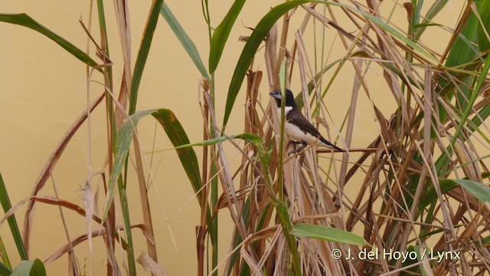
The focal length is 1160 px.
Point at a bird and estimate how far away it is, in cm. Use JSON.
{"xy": [298, 124], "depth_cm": 141.8}
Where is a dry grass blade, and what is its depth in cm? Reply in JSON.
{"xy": [52, 165], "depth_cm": 120.3}
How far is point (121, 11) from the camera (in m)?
1.137
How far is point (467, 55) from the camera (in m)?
1.228
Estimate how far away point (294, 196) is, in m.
1.122
